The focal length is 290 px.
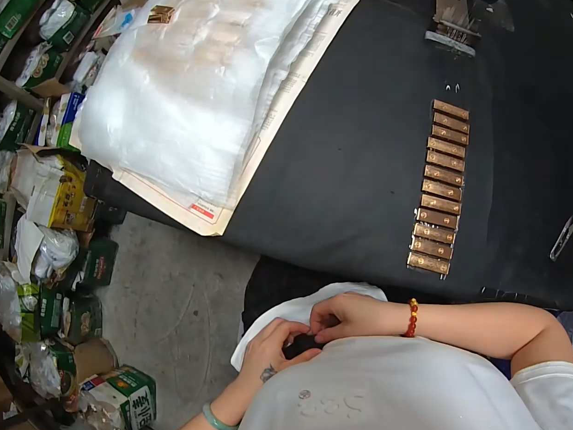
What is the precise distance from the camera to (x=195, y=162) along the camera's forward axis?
350 mm

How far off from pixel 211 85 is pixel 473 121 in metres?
0.383

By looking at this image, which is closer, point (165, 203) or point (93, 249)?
point (165, 203)

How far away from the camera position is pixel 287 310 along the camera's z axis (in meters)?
0.402

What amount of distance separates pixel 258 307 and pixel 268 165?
0.717ft

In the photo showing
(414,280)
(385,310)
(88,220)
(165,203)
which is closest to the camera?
(385,310)

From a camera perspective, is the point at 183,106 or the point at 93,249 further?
the point at 93,249

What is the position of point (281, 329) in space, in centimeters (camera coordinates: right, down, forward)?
(-0.8, 13.9, 32.7)

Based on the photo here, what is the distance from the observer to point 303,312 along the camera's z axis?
395 mm

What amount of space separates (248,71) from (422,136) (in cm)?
25.1

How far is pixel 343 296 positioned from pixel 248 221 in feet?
0.505

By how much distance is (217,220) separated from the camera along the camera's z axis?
375 millimetres

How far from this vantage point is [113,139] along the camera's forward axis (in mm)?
372

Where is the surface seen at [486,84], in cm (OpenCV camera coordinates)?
(33.1, -22.4, 35.4)

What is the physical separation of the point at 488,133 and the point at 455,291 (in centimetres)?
24.9

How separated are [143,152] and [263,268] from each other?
0.286 m

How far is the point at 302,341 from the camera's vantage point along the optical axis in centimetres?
34.4

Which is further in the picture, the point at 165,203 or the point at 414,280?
the point at 165,203

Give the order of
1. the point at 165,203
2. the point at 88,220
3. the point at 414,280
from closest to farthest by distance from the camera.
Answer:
1. the point at 414,280
2. the point at 165,203
3. the point at 88,220

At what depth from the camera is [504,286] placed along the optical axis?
0.311m

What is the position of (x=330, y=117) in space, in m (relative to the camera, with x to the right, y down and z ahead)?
(0.060, -0.138, 0.379)

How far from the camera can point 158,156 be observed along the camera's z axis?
362mm

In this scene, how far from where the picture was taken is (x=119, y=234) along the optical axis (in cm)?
125.4
